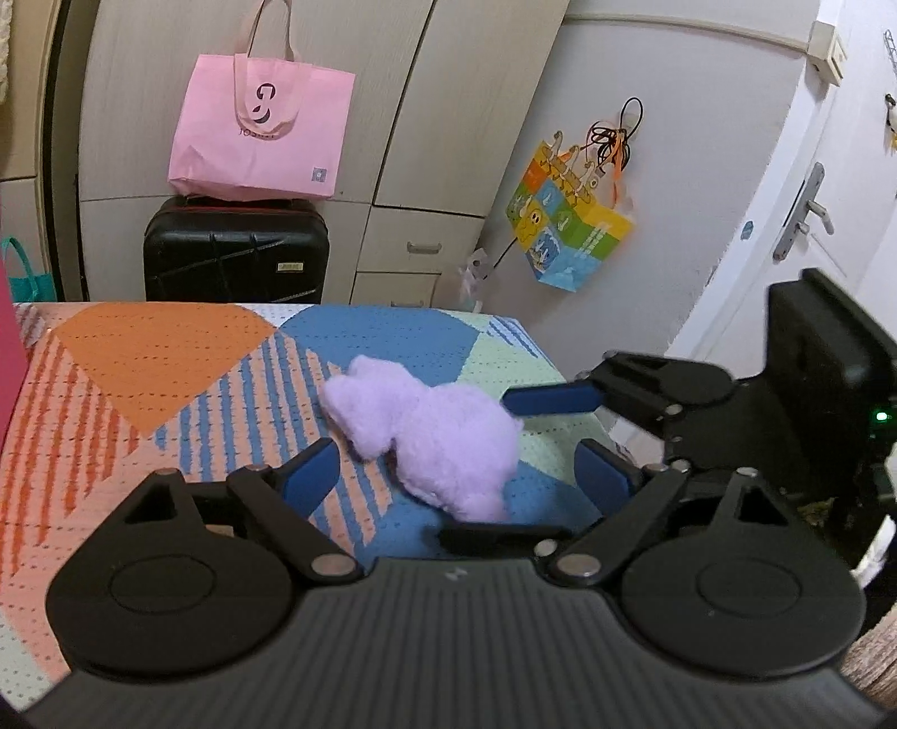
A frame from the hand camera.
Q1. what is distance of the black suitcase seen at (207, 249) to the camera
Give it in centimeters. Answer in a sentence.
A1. From the viewpoint of this photo, the black suitcase seen at (207, 249) is 60.4cm away.

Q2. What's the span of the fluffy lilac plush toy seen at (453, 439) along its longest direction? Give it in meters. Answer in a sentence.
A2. A ruler laid along the fluffy lilac plush toy seen at (453, 439) would read about 0.100m.

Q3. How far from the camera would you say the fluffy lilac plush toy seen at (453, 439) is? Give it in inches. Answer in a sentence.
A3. In this image, the depth of the fluffy lilac plush toy seen at (453, 439) is roughly 7.3in.

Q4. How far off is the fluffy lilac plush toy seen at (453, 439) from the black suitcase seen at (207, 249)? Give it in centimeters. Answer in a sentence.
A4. The 3D distance between the black suitcase seen at (207, 249) and the fluffy lilac plush toy seen at (453, 439) comes to 62.3cm.

